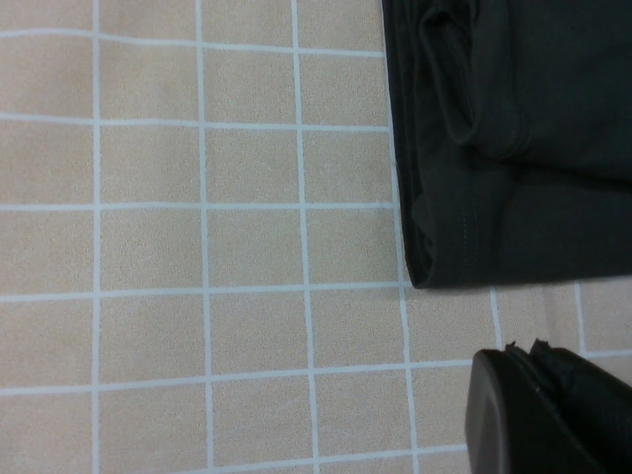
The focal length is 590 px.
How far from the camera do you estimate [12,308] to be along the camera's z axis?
25.2cm

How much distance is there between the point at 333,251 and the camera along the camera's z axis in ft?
0.941

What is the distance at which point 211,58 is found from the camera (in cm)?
28.7

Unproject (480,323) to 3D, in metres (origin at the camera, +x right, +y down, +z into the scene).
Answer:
(0.081, 0.043, 0.298)

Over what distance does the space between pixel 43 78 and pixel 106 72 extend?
0.091 feet

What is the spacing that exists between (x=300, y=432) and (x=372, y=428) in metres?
0.035

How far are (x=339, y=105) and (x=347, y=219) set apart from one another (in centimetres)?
5.8

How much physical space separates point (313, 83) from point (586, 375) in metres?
0.223

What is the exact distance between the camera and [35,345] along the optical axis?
0.252m

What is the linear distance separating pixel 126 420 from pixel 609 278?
9.81 inches

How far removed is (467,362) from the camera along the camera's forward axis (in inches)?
11.58

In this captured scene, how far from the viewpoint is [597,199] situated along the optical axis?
0.298 m

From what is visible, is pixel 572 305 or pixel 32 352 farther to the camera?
pixel 572 305

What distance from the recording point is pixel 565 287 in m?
0.310

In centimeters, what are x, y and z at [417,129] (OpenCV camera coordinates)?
(5.0, -5.3, 29.3)

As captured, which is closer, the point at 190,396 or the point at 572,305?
the point at 190,396

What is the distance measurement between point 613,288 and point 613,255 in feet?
0.071

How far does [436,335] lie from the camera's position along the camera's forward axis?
0.292 metres

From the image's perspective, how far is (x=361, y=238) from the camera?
29.1 cm

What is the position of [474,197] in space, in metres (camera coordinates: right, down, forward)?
(0.072, -0.018, 0.276)
